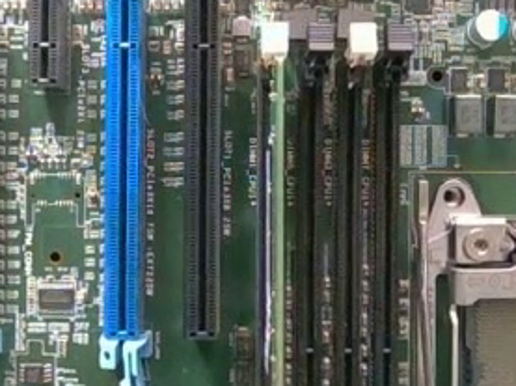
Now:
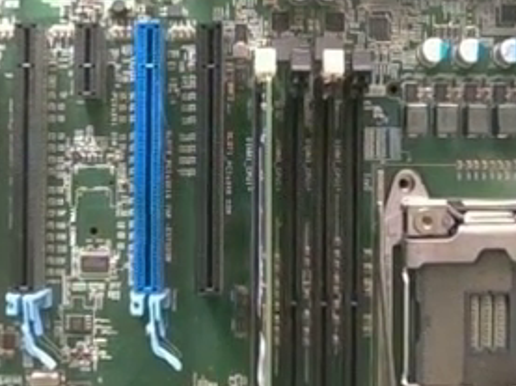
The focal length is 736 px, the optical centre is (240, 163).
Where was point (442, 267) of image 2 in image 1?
[500, 304]
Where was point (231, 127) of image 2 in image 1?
[230, 124]
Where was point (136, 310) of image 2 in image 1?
[107, 362]
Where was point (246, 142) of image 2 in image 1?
[250, 144]
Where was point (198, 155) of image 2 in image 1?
[187, 160]
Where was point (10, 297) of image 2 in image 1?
out of view
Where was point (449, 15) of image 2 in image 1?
out of view
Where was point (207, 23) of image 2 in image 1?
out of view
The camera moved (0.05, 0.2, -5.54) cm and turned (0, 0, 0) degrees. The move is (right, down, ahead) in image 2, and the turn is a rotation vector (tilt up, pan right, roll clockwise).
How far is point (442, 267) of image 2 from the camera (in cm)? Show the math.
Same point in image 1: (500, 304)
Lens distortion: small
Corrected for the turn = (500, 304) rotated by (0, 0, 0) degrees = (500, 304)
Parallax in x = 500 - 442 = 58 px
Pixels from centre = 500 - 240 = 260 px
Depth = (focal length * move right - pixels from centre * move ahead) / parallax = (736 * 0.05 - 260 * (-5.54)) / 58 = (36.8 - (-1440.4)) / 58 = 1477.2 / 58 = 25.5 cm
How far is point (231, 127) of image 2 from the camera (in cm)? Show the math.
Same point in image 1: (230, 124)
Lens distortion: small
Corrected for the turn = (230, 124) rotated by (0, 0, 0) degrees = (230, 124)
Parallax in y = 124 - 127 = -3 px, too small to triangulate
Depth by eye ~ 25.6 cm
